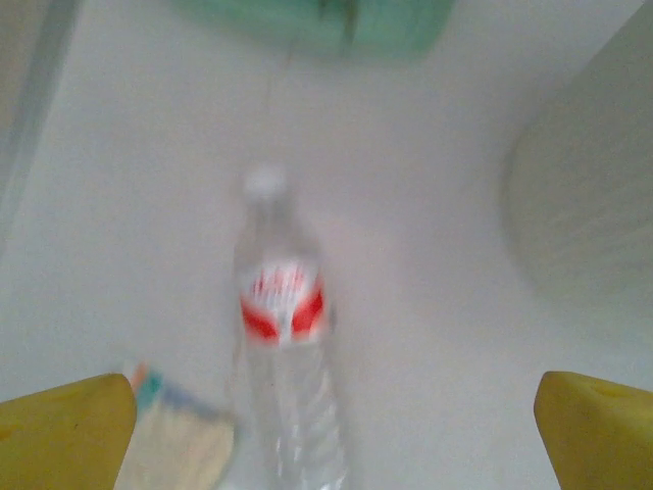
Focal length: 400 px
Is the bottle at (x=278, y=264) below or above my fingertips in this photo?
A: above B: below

A

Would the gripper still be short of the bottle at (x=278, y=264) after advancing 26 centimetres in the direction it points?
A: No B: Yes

A

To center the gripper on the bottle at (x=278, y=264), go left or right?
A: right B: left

B

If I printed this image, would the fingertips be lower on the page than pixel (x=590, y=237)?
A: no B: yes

B

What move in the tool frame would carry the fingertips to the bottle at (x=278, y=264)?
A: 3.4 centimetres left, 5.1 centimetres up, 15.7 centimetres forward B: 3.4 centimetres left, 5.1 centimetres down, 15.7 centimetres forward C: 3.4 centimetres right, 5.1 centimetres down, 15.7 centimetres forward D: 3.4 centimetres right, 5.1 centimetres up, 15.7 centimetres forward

B

